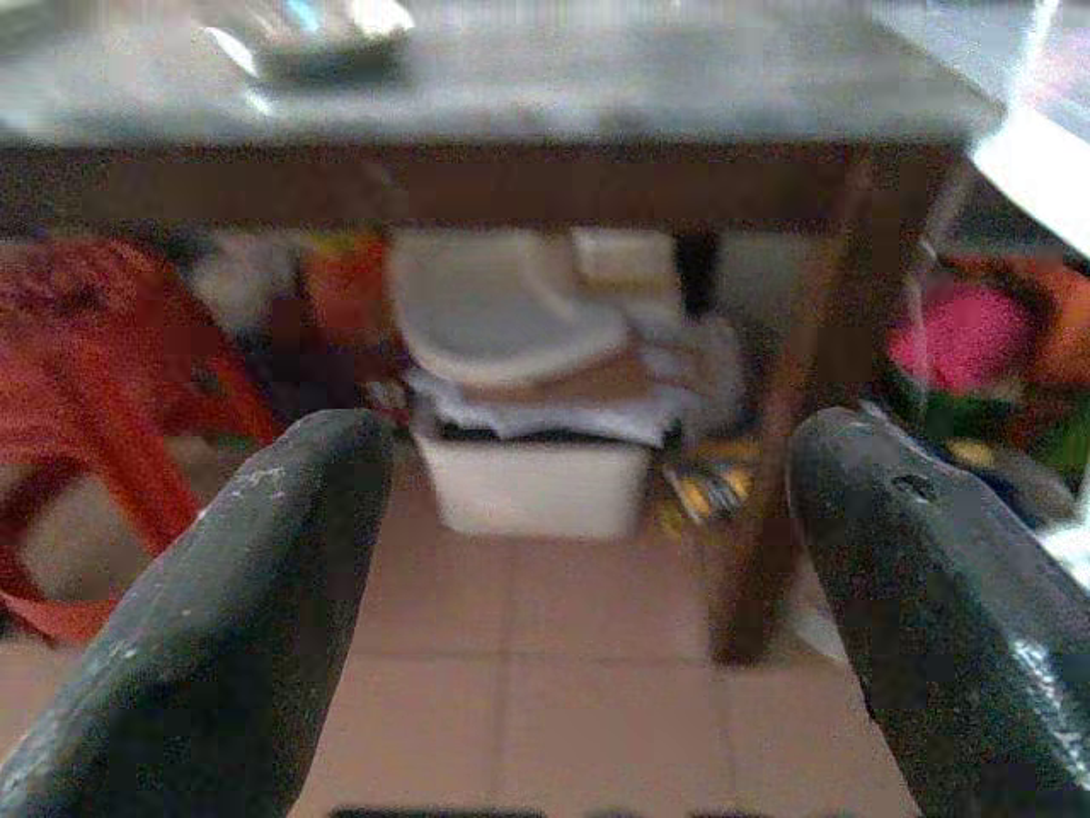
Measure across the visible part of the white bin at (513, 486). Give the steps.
True size ≈ 30.1 cm
Edges: (429, 479), (641, 498)
Size in the image = √((641 - 429)² + (498 - 479)²) = 213 px
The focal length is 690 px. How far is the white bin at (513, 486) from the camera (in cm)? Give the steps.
Depth = focal length × true size / size in the image = 690 × 30.1 / 213 = 97.5 cm
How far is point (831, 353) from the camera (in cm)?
52.4
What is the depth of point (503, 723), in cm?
85.7
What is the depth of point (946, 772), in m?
0.066
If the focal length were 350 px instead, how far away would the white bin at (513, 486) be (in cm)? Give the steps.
Depth = focal length × true size / size in the image = 350 × 30.1 / 213 = 49.5 cm
